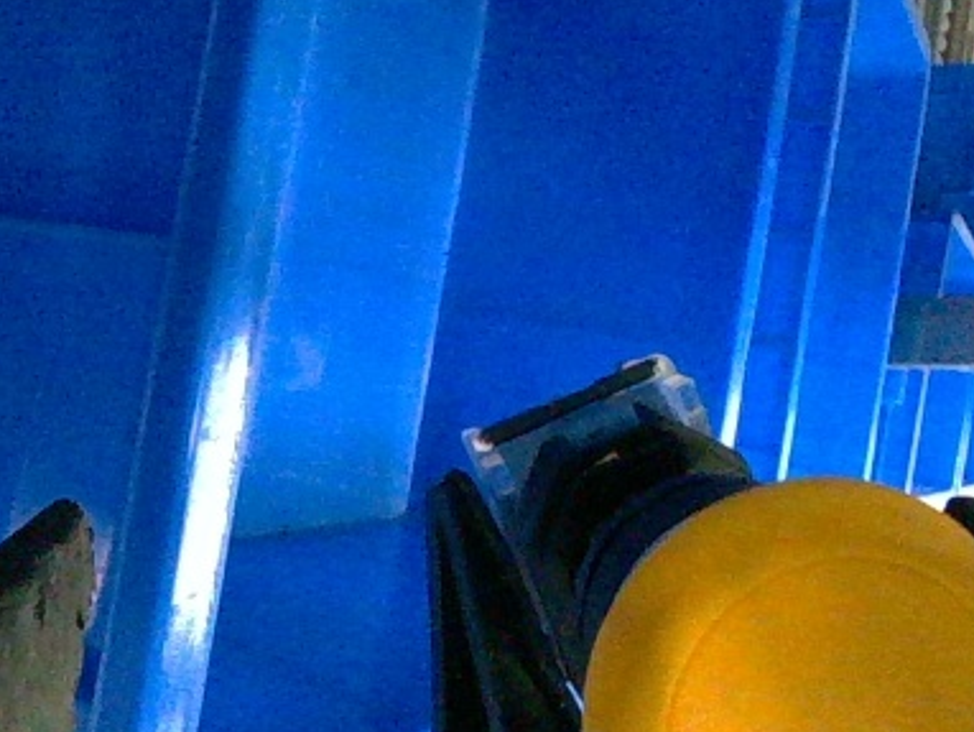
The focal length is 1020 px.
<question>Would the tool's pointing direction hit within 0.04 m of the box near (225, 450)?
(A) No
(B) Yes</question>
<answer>(A)</answer>
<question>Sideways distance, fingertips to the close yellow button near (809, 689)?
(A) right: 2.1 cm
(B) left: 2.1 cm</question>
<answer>(A)</answer>
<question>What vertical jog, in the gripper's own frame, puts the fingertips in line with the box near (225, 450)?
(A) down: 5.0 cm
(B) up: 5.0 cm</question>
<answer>(A)</answer>
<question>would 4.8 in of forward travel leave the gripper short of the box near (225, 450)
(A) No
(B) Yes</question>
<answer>(A)</answer>
